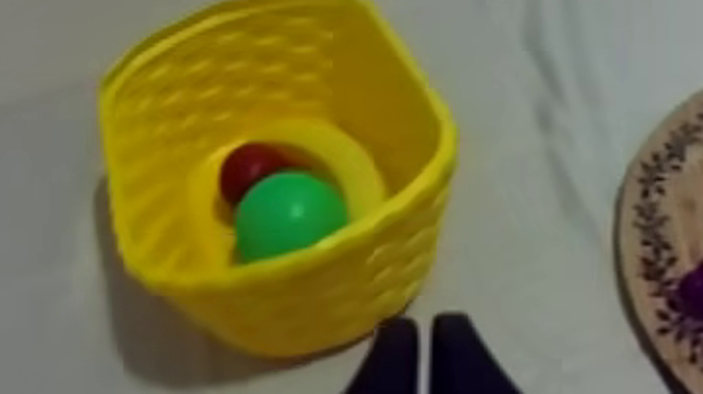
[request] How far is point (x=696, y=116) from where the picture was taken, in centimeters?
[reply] 49.8 cm
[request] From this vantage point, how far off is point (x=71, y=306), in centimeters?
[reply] 51.7 cm
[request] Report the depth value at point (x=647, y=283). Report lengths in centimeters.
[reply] 42.0 cm
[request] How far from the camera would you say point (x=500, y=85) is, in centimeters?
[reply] 56.9 cm
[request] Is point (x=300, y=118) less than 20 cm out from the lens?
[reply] no
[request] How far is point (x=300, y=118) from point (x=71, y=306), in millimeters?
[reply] 222 mm
